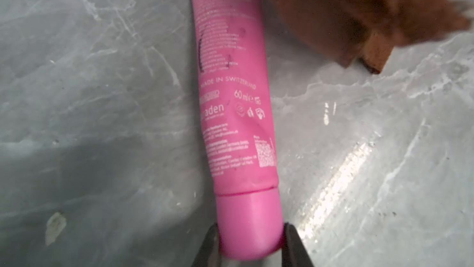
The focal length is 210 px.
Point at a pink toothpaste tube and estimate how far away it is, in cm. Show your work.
Pixel: (234, 87)
Opposite edges: (200, 113), (271, 105)
Apparent size = √((271 - 200)² + (113 - 105)²) = 71 px
True size ≈ 3.6 cm
Depth = focal length × true size / apparent size = 210 × 3.6 / 71 = 10.6 cm
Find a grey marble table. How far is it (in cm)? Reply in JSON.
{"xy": [59, 54], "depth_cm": 11.9}
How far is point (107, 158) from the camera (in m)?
0.110
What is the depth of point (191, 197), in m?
0.110
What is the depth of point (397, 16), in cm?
6.9
